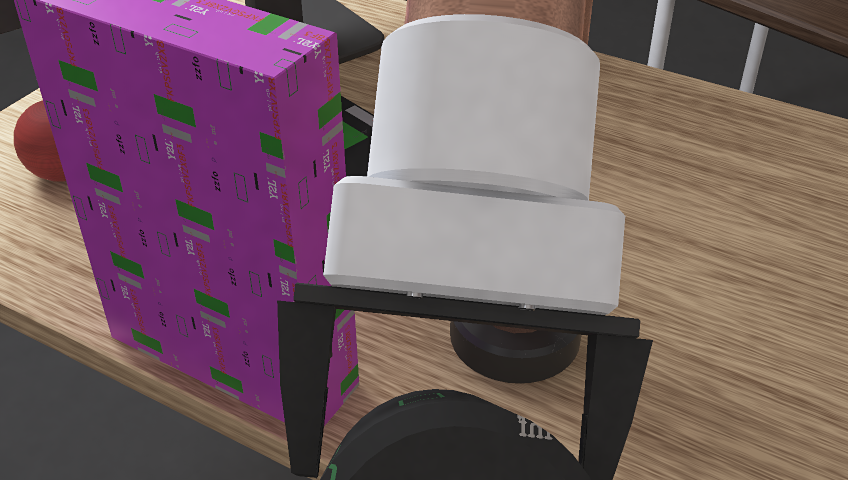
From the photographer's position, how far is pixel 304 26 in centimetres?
55.1

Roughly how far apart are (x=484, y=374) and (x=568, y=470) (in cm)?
48.1

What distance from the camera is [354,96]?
103.9 cm

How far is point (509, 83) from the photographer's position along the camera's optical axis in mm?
290

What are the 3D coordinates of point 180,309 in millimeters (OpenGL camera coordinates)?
(-170, -48, -692)

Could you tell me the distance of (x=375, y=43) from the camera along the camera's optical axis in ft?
3.62

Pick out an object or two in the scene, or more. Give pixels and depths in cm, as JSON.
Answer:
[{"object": "box", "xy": [198, 176], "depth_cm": 59.2}]

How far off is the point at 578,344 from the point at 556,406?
2.12 inches

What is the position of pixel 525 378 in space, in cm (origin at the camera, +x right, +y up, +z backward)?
(7.4, -10.1, -72.6)

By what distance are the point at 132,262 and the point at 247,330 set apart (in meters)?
0.10

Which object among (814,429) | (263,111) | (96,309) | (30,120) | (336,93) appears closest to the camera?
(263,111)

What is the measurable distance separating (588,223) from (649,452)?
0.43m

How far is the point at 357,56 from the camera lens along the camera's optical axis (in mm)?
1096

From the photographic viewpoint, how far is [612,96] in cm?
103.9

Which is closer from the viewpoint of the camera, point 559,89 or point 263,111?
point 559,89

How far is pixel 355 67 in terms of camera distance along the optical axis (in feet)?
3.56

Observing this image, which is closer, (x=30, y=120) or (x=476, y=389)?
(x=476, y=389)

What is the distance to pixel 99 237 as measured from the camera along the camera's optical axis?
0.69m
